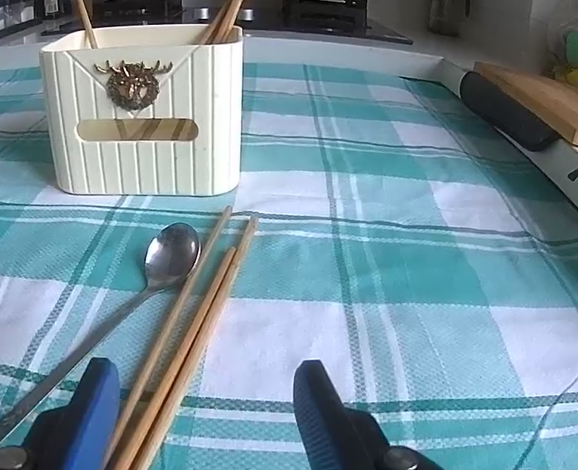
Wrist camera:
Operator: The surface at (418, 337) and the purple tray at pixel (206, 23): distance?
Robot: I don't see a purple tray.
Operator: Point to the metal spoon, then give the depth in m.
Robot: (137, 305), 0.259 m
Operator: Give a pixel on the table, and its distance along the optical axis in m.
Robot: (401, 252), 0.333 m
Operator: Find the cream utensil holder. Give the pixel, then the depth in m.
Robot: (146, 116), 0.331 m
